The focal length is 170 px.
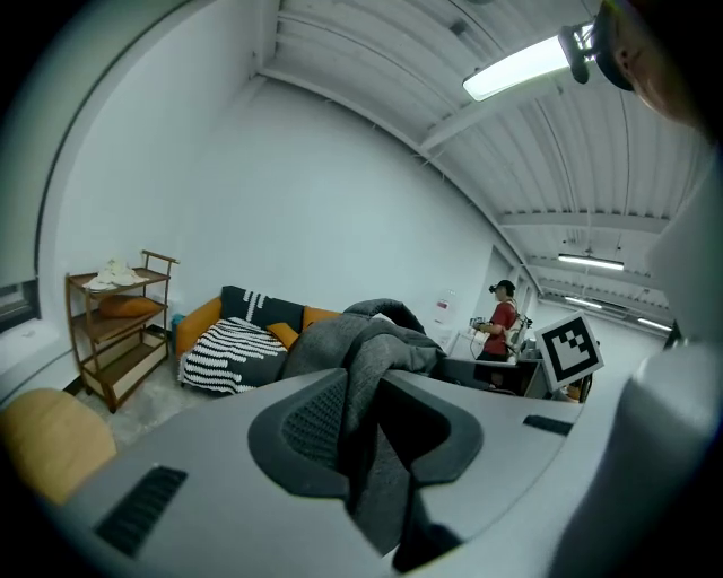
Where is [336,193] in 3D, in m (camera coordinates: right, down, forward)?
(-0.306, -1.052, 1.732)

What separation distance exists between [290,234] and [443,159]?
2354mm

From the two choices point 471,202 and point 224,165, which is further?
point 471,202

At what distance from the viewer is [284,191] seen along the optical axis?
4.955 ft

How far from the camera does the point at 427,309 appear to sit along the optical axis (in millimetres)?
2585

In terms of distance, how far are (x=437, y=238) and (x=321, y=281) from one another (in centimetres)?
184.0

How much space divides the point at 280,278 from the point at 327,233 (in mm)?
684

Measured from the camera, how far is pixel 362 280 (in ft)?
6.711

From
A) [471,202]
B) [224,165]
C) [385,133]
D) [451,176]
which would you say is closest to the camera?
[224,165]

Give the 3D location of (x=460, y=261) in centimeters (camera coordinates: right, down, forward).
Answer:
(168.9, -48.4, 275.5)

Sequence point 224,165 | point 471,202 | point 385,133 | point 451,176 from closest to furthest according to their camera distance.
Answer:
point 224,165 → point 385,133 → point 451,176 → point 471,202

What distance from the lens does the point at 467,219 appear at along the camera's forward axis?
269.4 cm

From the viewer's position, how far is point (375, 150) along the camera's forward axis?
1.810m

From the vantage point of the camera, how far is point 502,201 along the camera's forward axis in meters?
2.447

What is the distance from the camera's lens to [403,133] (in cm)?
168.7

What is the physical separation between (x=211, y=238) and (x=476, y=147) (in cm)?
332.1

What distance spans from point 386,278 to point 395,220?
0.758m

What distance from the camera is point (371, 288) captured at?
211.2 centimetres

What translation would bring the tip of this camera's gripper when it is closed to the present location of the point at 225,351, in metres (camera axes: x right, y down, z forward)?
(-0.996, 0.396, 0.877)

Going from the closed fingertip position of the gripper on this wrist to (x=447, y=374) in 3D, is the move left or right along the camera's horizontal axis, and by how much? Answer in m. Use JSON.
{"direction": "right", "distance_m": 0.096}

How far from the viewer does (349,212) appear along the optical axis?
183.5 cm

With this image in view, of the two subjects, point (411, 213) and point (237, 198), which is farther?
point (411, 213)

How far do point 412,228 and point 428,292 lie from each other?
0.998m

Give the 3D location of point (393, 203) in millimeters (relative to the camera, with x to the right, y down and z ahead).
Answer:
(380, -1092, 2042)

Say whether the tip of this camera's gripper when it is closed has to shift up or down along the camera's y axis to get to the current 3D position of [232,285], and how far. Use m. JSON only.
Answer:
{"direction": "up", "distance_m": 0.092}

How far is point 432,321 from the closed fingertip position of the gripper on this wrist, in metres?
2.592

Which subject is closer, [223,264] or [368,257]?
[223,264]
